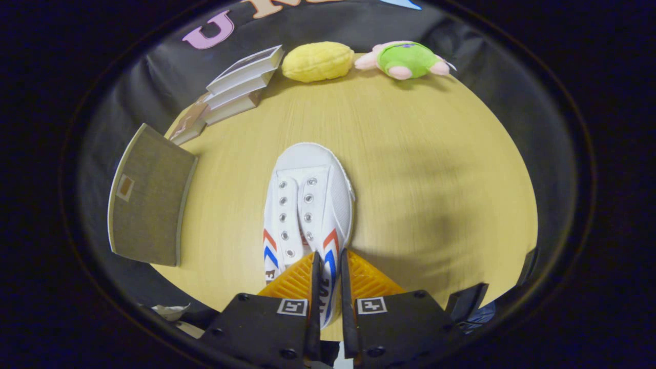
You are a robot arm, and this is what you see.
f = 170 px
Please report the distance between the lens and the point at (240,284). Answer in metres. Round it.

0.18 metres.

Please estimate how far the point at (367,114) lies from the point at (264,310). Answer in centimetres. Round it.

28 centimetres.

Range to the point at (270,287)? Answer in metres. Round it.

0.09 metres.

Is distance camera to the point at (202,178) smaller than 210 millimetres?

No.

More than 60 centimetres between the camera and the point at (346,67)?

No.

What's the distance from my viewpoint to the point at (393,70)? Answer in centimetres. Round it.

21 centimetres.

